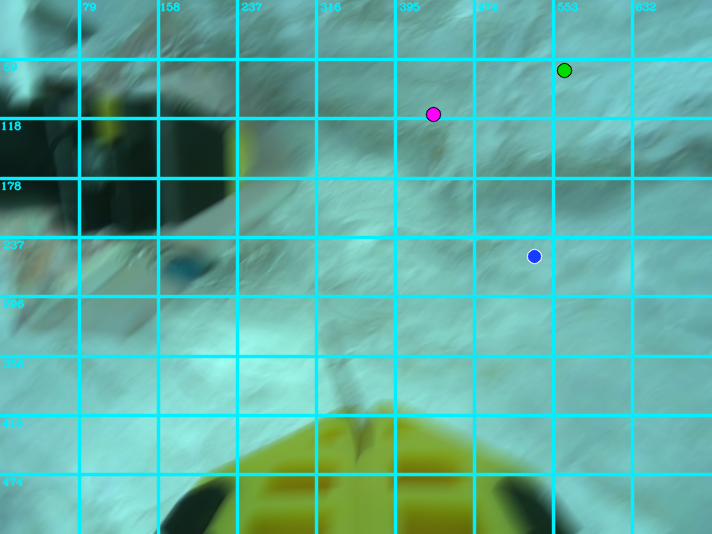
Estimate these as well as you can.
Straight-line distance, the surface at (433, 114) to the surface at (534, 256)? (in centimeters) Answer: 13
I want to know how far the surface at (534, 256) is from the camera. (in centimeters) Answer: 27
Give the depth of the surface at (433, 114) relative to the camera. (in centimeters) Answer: 32
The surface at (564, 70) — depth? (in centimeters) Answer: 29
